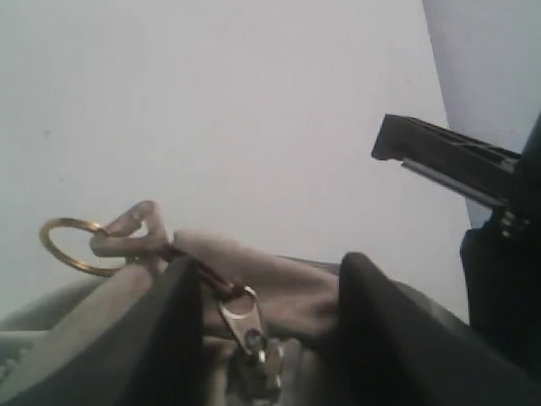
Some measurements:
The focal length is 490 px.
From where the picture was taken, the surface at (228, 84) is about 380 millimeters away.
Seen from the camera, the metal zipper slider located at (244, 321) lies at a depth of 116 millimeters.
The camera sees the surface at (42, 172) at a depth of 246 millimeters.
